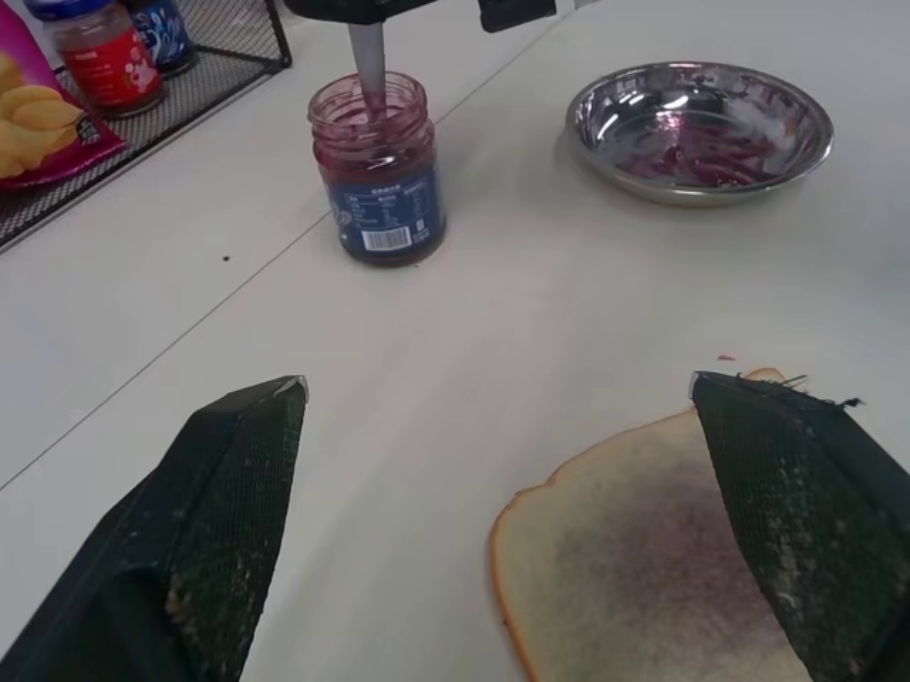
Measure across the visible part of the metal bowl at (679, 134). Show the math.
Actual size ≈ 13.6 cm
Edge pixels: (570, 134), (833, 134)
Apparent size = 833 - 570 = 263 px
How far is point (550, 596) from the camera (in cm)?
17.4
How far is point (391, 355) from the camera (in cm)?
25.4
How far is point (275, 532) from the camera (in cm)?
8.4
